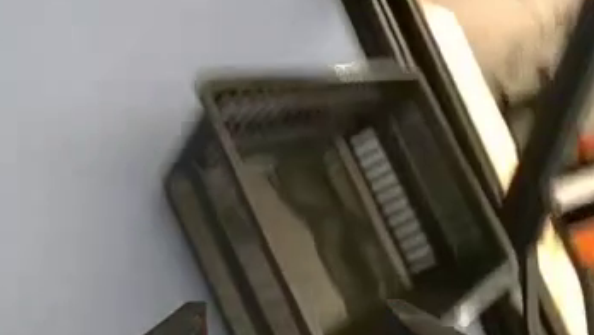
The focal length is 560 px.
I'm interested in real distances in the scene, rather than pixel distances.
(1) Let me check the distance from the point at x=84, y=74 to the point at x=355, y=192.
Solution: 15.0 centimetres
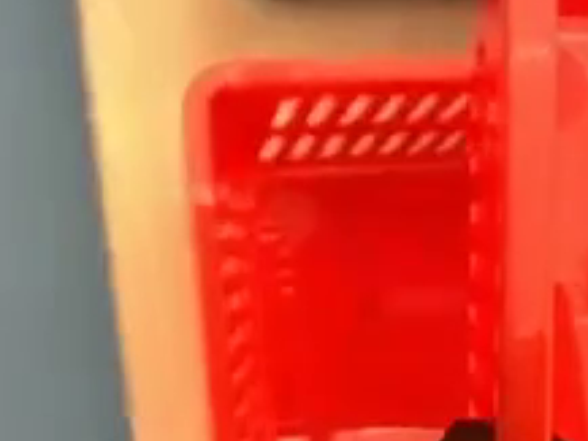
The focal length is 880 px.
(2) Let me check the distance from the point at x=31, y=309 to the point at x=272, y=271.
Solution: 8.0 centimetres
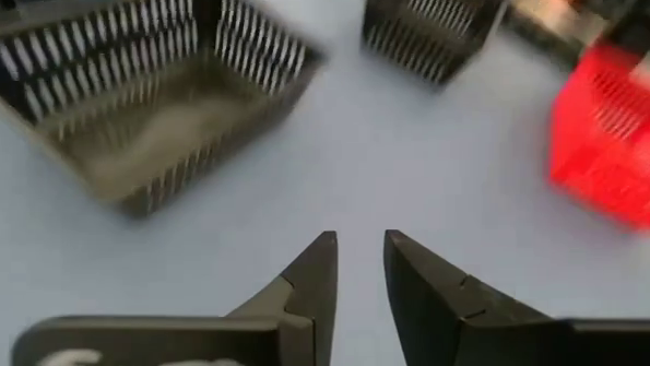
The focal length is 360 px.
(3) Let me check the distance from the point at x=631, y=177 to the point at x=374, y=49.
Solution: 22.7 centimetres
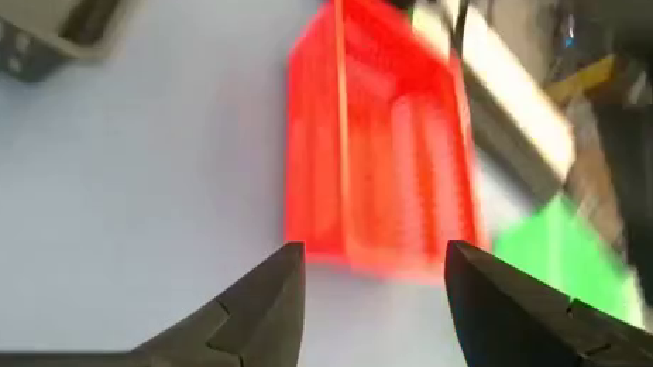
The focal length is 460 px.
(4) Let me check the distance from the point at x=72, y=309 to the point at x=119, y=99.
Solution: 8.8 centimetres
